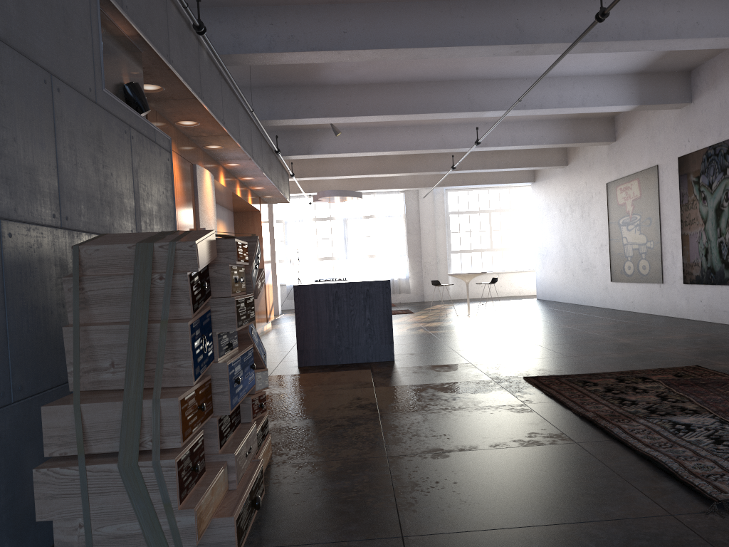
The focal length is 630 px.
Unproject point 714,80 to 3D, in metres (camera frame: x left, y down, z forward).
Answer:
(-4.80, -3.08, 9.38)

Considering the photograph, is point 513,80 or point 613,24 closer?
point 613,24

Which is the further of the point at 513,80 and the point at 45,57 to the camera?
the point at 513,80

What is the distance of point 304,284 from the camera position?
7.45 meters

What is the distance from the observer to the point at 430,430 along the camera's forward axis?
4.13 m

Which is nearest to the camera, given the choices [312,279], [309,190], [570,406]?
[570,406]

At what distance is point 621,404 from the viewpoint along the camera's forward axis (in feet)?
14.8

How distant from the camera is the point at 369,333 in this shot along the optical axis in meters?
7.45

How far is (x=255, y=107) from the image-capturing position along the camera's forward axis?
9.60m

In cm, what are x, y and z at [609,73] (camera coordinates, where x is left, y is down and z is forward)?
(-340, -334, 984)

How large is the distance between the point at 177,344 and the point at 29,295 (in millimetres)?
697

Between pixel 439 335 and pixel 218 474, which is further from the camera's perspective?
pixel 439 335

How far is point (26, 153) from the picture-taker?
2.58 meters

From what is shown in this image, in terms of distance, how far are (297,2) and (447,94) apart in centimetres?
359

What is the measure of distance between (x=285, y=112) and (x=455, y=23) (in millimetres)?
3605

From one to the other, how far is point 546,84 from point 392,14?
3.88m

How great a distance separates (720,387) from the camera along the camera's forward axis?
15.9ft

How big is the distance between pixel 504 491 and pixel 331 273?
60.7 feet

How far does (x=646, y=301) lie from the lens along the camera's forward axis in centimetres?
1194

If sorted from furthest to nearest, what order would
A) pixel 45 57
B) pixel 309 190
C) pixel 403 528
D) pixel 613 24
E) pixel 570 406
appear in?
pixel 309 190
pixel 613 24
pixel 570 406
pixel 45 57
pixel 403 528

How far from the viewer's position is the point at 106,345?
236cm

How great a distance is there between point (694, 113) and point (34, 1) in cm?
974

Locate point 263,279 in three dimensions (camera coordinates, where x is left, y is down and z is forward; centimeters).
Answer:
(74, -5, 367)
